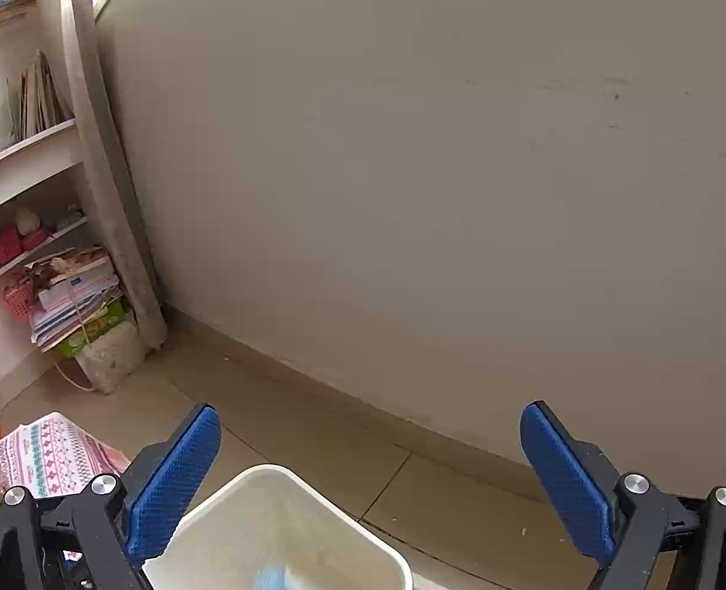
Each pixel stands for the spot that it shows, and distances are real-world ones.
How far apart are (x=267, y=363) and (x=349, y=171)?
1.761 ft

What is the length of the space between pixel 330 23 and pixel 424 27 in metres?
0.125

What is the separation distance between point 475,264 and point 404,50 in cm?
25.0

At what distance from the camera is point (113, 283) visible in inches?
34.75

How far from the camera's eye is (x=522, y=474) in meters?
0.499

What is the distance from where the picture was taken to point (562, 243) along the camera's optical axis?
32.8 cm

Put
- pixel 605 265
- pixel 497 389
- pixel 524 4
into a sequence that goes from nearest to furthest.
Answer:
pixel 524 4 → pixel 605 265 → pixel 497 389

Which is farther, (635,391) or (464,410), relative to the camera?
(464,410)

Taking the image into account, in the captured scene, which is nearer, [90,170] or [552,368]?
[552,368]

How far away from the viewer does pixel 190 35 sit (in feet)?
1.598

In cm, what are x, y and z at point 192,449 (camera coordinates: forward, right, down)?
(8.7, -4.7, 4.2)

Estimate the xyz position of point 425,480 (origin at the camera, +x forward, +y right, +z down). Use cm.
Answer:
(58.9, 10.8, 32.7)

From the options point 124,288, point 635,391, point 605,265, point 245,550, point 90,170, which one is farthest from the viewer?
point 124,288

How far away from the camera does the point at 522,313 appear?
39.2 cm

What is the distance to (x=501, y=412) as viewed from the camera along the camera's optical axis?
1.566ft

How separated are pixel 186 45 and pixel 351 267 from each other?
0.519 metres

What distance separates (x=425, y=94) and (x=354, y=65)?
0.319 ft

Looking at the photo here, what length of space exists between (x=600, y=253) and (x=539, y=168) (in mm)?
103

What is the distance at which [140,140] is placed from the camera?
0.760 m

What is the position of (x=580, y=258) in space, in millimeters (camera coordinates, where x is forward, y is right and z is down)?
(323, 217, -38)

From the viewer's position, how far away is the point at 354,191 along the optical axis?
45.7cm

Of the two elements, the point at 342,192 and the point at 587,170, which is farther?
the point at 342,192

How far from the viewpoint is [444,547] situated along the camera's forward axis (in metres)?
0.472
